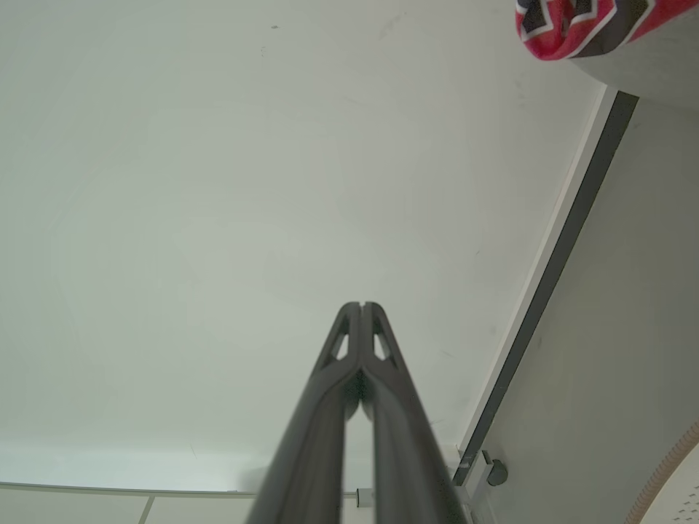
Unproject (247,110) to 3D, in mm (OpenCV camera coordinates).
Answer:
(-158, -234, 575)

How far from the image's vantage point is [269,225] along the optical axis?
67.0cm

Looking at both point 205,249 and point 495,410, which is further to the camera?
point 495,410

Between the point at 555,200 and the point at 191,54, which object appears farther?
the point at 555,200

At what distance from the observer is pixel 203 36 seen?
0.527 metres

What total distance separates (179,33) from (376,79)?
285 mm

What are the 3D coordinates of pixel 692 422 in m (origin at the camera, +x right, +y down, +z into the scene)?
(0.462, 0.215, 0.426)

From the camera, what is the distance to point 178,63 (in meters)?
0.543

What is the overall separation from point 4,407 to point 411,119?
120.3cm

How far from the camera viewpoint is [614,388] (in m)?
0.566

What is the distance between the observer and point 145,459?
1014 mm

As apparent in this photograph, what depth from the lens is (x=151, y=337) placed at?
0.790 meters

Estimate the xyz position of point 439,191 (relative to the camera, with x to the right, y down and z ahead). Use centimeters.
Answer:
(15.9, -12.7, 64.1)

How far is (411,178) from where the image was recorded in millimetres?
630

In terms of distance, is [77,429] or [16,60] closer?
[16,60]

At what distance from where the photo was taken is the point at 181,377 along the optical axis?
2.800ft

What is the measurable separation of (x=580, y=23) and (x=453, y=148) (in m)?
0.453

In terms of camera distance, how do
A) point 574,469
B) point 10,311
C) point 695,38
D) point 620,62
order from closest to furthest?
1. point 695,38
2. point 620,62
3. point 574,469
4. point 10,311

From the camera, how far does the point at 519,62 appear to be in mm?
545

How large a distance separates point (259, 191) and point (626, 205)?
0.629 meters

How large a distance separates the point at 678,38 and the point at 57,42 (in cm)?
71.3

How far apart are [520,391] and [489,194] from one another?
513 millimetres

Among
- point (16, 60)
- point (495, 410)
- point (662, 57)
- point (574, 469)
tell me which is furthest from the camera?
point (495, 410)
